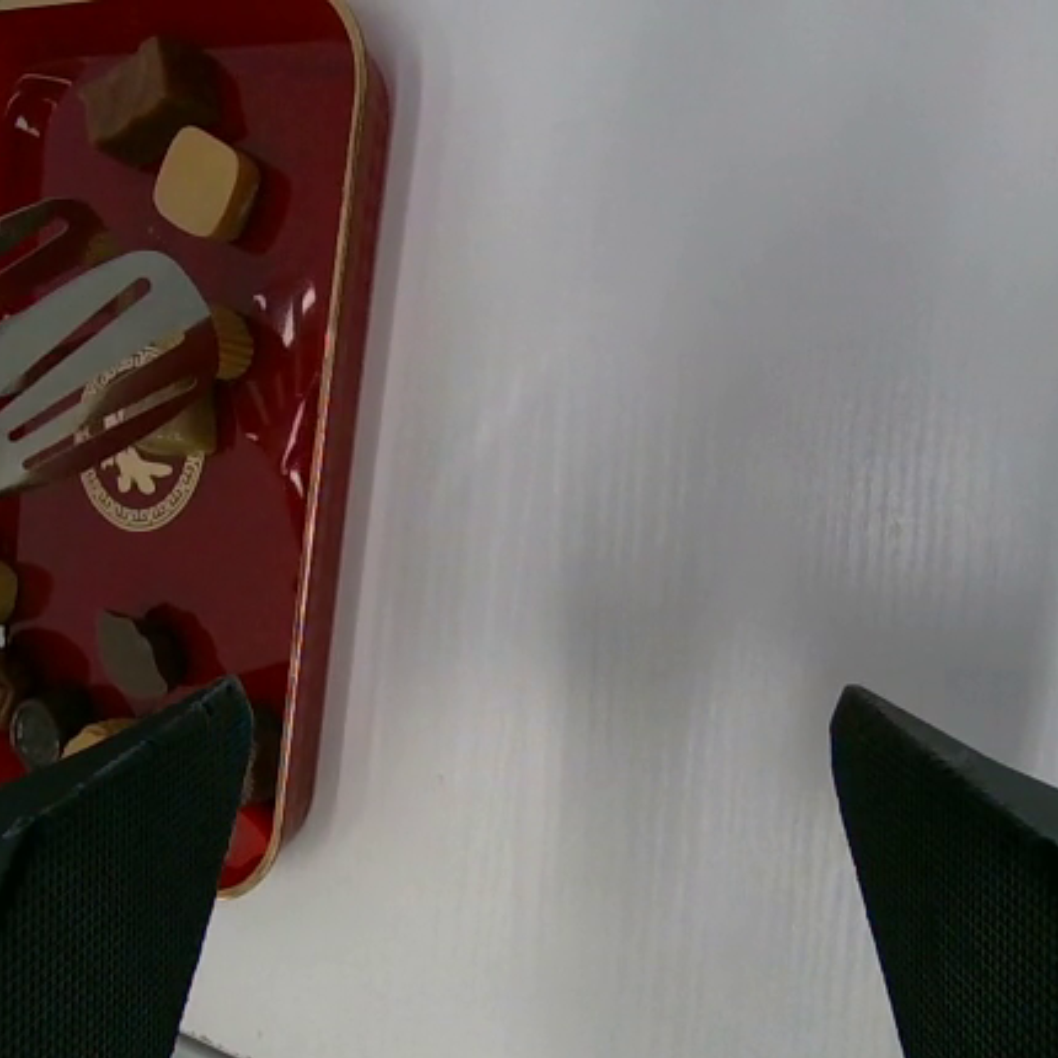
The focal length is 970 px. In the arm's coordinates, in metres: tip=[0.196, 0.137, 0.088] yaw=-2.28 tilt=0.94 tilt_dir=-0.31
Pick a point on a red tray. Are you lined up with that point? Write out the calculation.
Red tray: at (225, 547)
Spot straight below the gripper: (698, 659)
Error right in the image ≈ -0.140 m
Error up in the image ≈ 0.025 m
Image right, in the arm's axes = (cos(yaw), sin(yaw)) = (cos(-2.28), sin(-2.28)) = (-0.651, -0.759)
Image up, in the arm's axes = (-sin(yaw), cos(yaw)) = (0.759, -0.651)
Move = error right * image right + error up * image up = -0.140 * (-0.651, -0.759) + 0.025 * (0.759, -0.651) = (0.110, 0.090) m
Goal = tip + move = (0.196, 0.137) + (0.110, 0.090) = (0.306, 0.227) m
Length of the move = sqrt(0.110^2 + 0.090^2) = 0.142 m
Lined up (within 0.02 m)? 0.142 >= 0.02, so no
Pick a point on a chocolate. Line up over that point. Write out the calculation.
Chocolate: at (161, 92)
Spot straight below the gripper: (698, 659)
Error right in the image ≈ -0.143 m
Error up in the image ≈ 0.145 m
Image right, in the arm's axes = (cos(yaw), sin(yaw)) = (cos(-2.28), sin(-2.28)) = (-0.651, -0.759)
Image up, in the arm's axes = (-sin(yaw), cos(yaw)) = (0.759, -0.651)
Move = error right * image right + error up * image up = -0.143 * (-0.651, -0.759) + 0.145 * (0.759, -0.651) = (0.203, 0.014) m
Goal = tip + move = (0.196, 0.137) + (0.203, 0.014) = (0.399, 0.151) m
Length of the move = sqrt(0.203^2 + 0.014^2) = 0.203 m
Lined up to begin with (within 0.02 m)? 0.203 >= 0.02, so no
